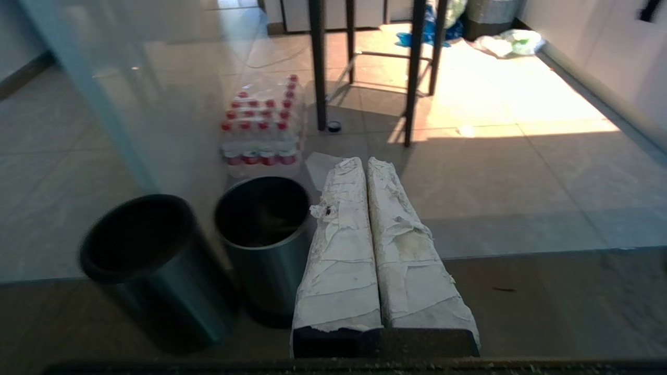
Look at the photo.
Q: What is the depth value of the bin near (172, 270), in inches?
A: I'd say 23.6 inches.
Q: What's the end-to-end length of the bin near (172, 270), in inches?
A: Approximately 14.2 inches.
